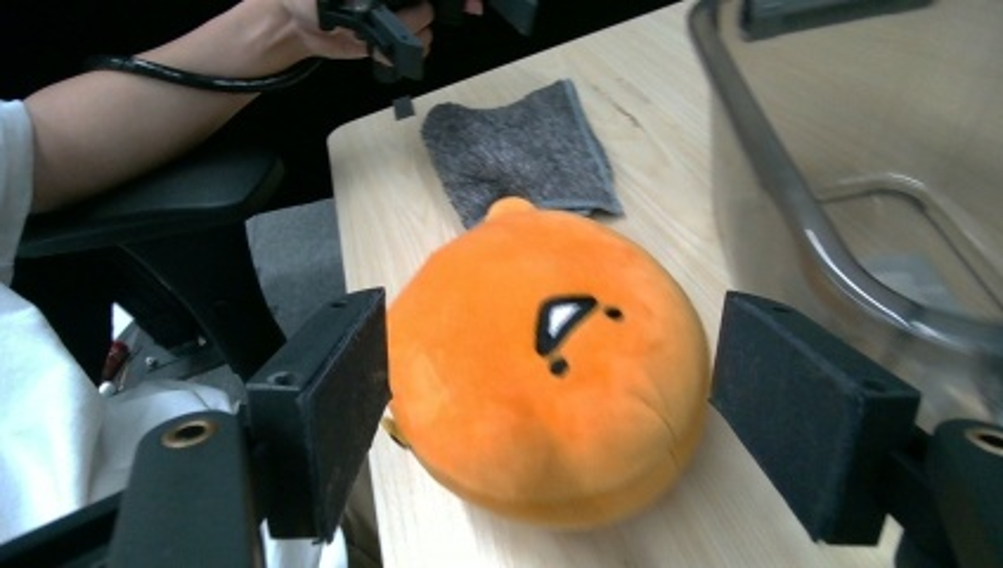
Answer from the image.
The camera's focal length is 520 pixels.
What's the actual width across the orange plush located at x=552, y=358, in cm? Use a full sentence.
Width-wise, the orange plush located at x=552, y=358 comes in at 12.8 cm.
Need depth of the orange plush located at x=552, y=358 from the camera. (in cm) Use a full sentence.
Measured from the camera, the orange plush located at x=552, y=358 is 16.7 cm away.
